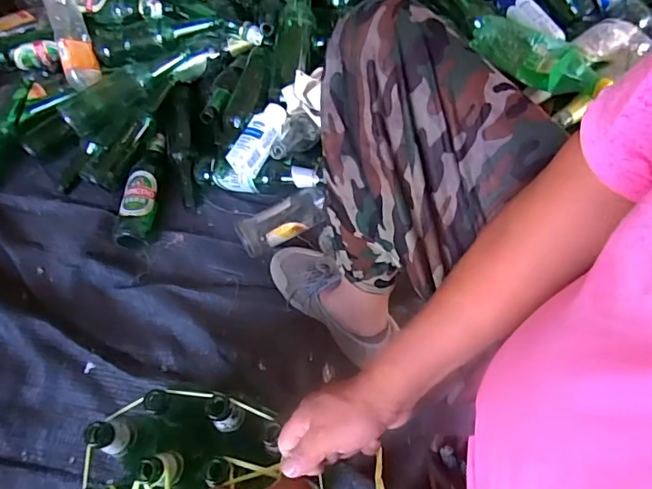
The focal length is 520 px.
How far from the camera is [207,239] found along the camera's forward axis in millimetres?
960

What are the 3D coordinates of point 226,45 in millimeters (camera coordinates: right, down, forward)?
(-194, -389, 1021)

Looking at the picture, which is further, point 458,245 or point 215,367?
point 215,367

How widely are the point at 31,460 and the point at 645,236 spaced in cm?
87.7

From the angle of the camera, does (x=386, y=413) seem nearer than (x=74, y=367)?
Yes

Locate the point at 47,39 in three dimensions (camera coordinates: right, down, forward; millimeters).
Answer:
(-540, -398, 1016)

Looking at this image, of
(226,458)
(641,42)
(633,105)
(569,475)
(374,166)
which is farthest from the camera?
(641,42)

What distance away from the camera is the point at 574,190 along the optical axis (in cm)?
36.1

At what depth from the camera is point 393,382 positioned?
44.0 centimetres

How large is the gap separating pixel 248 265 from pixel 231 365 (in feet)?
0.591

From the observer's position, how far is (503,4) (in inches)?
34.58

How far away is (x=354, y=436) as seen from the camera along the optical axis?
446 millimetres

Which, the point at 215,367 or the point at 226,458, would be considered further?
the point at 215,367

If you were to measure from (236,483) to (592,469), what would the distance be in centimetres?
39.4

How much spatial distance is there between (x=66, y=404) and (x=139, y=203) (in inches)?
13.83

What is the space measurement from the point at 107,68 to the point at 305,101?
1.412 feet

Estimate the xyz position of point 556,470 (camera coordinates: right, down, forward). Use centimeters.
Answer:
(11.7, 11.5, 26.2)

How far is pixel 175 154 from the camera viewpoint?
0.987 metres

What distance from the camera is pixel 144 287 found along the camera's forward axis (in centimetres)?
88.9

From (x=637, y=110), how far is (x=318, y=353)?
63.0cm

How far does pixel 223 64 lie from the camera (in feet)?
3.444

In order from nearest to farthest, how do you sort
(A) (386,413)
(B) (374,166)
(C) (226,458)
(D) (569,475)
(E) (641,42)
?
1. (D) (569,475)
2. (A) (386,413)
3. (B) (374,166)
4. (C) (226,458)
5. (E) (641,42)

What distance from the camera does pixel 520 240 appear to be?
1.256ft
